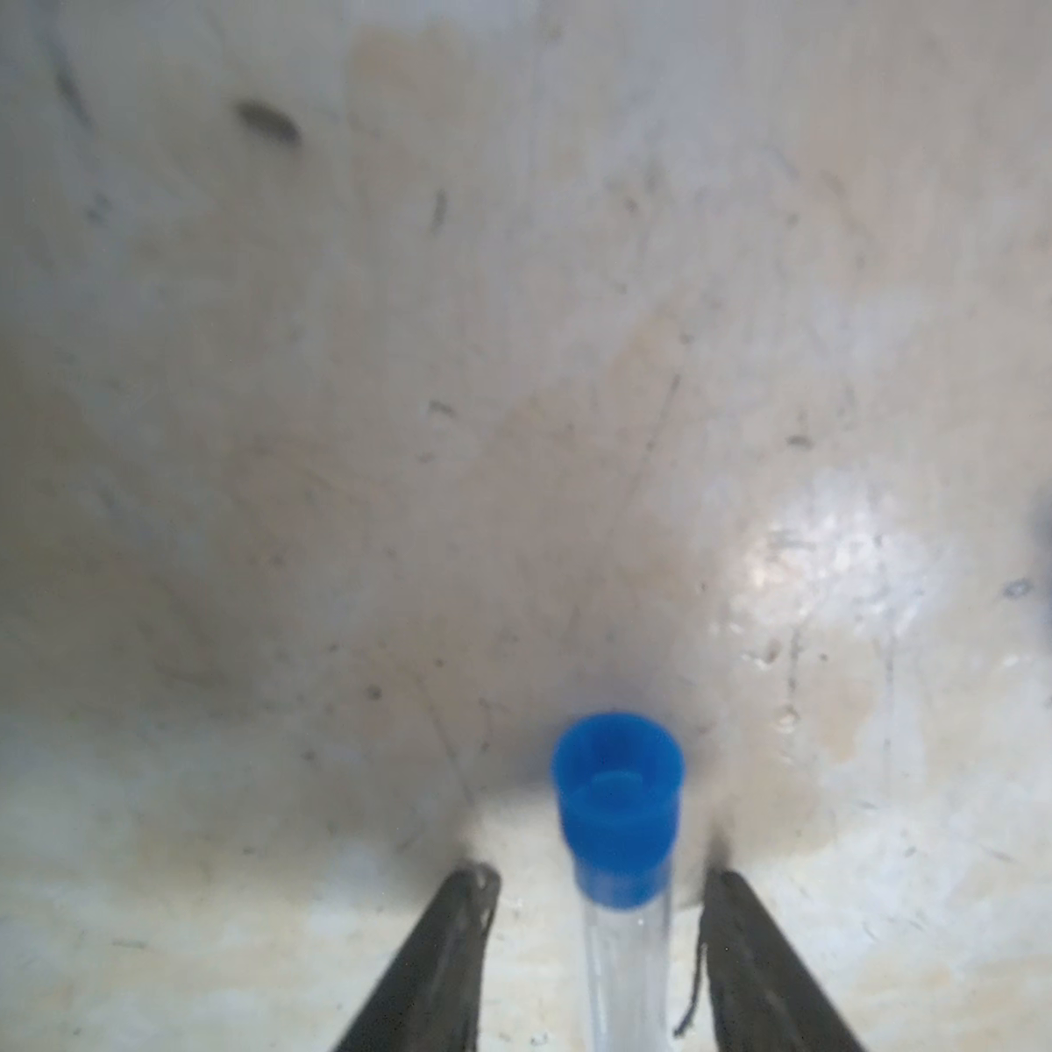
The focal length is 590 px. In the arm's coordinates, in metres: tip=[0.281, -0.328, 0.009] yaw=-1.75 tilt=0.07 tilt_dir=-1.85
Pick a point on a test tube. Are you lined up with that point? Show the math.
Test tube: pixel (619, 769)
Going straight down, the gripper lands at: (577, 890)
Gap right in the image ~ 0.006 m
Gap up in the image ~ 0.030 m
Image right, in the arm's axes = (cos(yaw), sin(yaw)) = (cos(-1.75), sin(-1.75)) = (-0.178, -0.984)
Image up, in the arm's axes = (-sin(yaw), cos(yaw)) = (0.984, -0.178)
Move = gap right * image right + gap up * image up = 0.006 * (-0.178, -0.984) + 0.030 * (0.984, -0.178) = (0.028, -0.011) m
New position = tip + move = (0.281, -0.328) + (0.028, -0.011) = (0.309, -0.339) m
Length of the move = sqrt(0.028**2 + (-0.011)**2) = 0.030 m
Lined up (within 0.02 m)? 0.030 >= 0.02, so no
